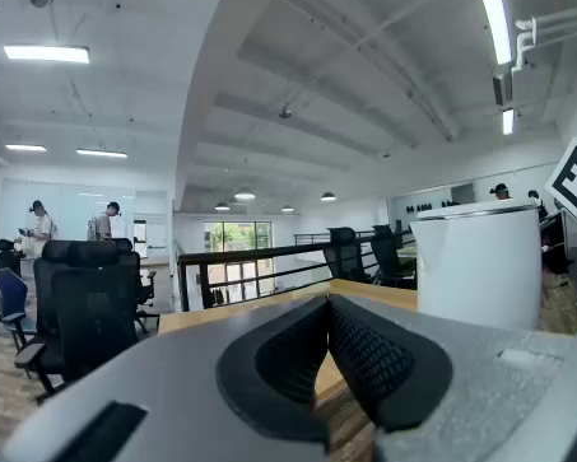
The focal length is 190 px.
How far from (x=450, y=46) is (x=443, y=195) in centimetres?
505.5

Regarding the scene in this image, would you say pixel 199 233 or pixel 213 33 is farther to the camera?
pixel 199 233

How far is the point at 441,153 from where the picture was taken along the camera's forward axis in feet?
13.37

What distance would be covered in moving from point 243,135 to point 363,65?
3444mm

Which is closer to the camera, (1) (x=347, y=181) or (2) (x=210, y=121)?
(2) (x=210, y=121)

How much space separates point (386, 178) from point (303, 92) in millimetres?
4054

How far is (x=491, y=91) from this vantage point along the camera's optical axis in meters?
1.71

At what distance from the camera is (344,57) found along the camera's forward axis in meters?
2.01

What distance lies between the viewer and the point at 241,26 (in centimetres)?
65.6

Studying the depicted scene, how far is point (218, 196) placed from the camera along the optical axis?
7.02 m

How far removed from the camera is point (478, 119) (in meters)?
2.67

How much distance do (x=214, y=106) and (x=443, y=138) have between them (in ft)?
19.65

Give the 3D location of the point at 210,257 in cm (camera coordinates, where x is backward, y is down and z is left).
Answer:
(-146.6, 20.8, 58.5)

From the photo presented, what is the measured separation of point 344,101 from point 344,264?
3013mm

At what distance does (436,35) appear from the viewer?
1166 millimetres

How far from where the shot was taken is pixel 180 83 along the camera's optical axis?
2.60m

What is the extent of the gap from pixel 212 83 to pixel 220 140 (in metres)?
3.92

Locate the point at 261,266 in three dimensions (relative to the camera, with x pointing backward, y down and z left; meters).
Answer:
(-8.767, 1.590, 1.197)

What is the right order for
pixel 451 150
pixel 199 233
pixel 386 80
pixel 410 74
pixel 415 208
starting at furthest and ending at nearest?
pixel 199 233 > pixel 415 208 > pixel 451 150 > pixel 386 80 > pixel 410 74

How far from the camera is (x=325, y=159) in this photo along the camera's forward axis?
6.20 meters

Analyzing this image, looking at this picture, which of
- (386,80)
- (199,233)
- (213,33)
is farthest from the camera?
(199,233)

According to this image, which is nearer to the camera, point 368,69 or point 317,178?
point 368,69

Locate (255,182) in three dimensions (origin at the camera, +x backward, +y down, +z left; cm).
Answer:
(-709.8, -177.3, 127.0)
